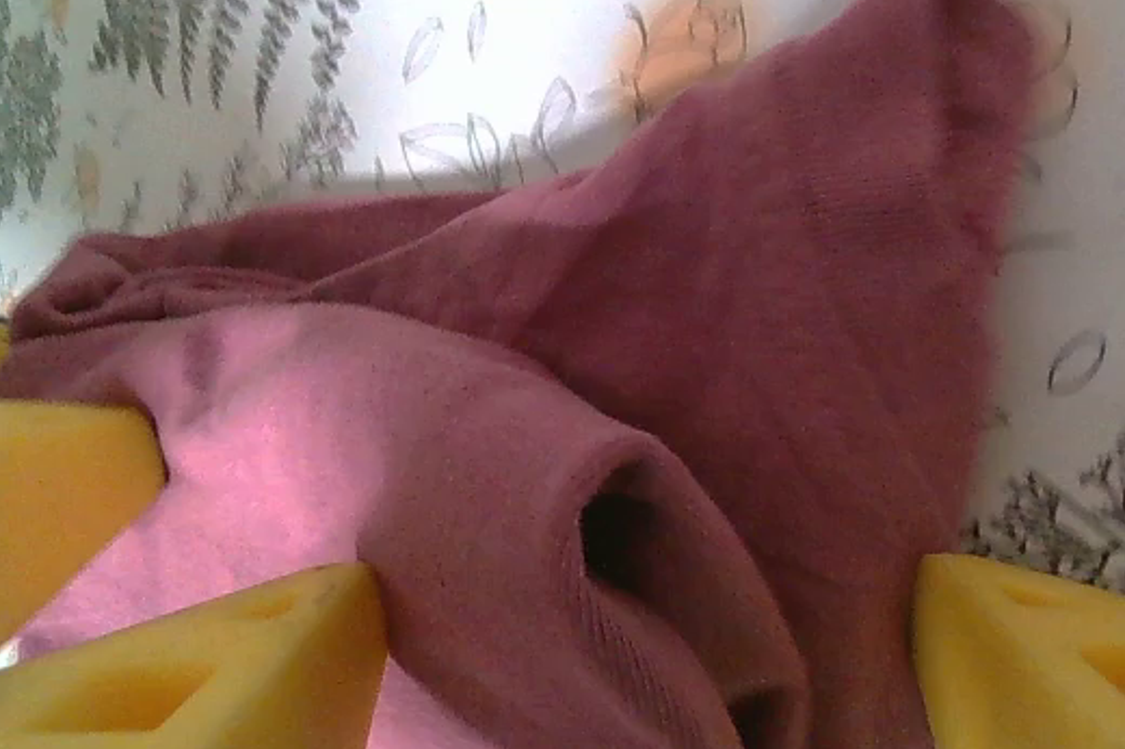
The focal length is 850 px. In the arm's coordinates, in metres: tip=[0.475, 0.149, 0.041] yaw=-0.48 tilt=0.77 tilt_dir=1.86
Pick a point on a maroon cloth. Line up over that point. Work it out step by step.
Maroon cloth: at (753, 288)
Going straight down, the gripper lands at: (648, 598)
Offset right in the picture ≈ 0.008 m
Offset up in the picture ≈ 0.034 m
Picture right, in the arm's axes = (cos(yaw), sin(yaw)) = (cos(-0.48), sin(-0.48)) = (0.887, -0.462)
Picture up, in the arm's axes = (-sin(yaw), cos(yaw)) = (0.462, 0.887)
Move = offset right * picture right + offset up * picture up = 0.008 * (0.887, -0.462) + 0.034 * (0.462, 0.887) = (0.023, 0.026) m
Goal = tip + move = (0.475, 0.149) + (0.023, 0.026) = (0.498, 0.175) m
Distance to move = sqrt(0.023^2 + 0.026^2) = 0.035 m
Lined up before moving (within 0.02 m)? 0.035 >= 0.02, so no
